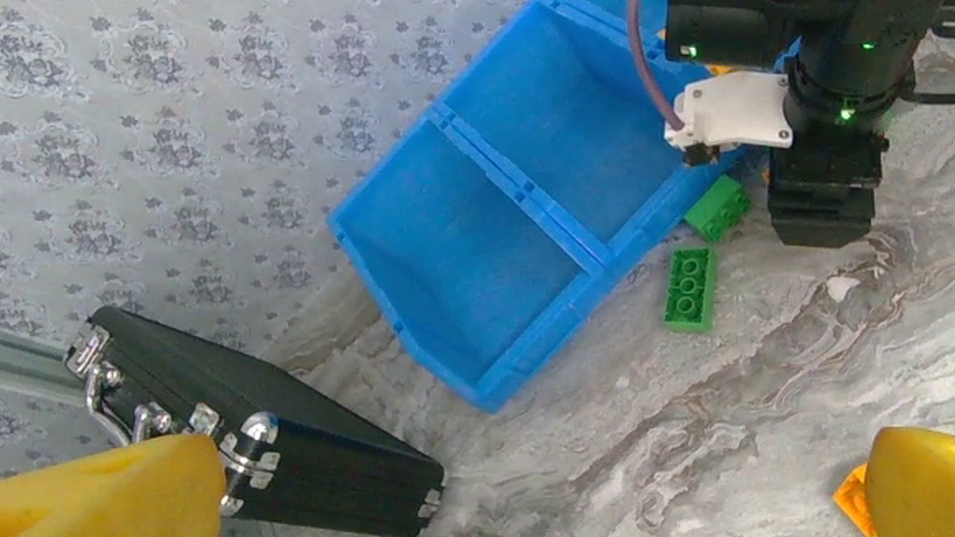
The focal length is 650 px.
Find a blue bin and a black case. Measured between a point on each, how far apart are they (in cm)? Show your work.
Blue bin: at (544, 129), depth ≈ 68.1 cm
Black case: at (305, 462), depth ≈ 42.6 cm
Offset across the image ≈ 30.5 cm
Depth offset = 68.1 - 42.6 = 25.5 cm
Distance = sqrt(offset across the image^2 + depth offset^2) = sqrt(30.5^2 + 25.5^2) = 39.8 cm
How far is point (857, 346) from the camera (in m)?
0.443
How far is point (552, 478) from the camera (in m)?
0.513
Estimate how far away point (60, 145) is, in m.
0.549
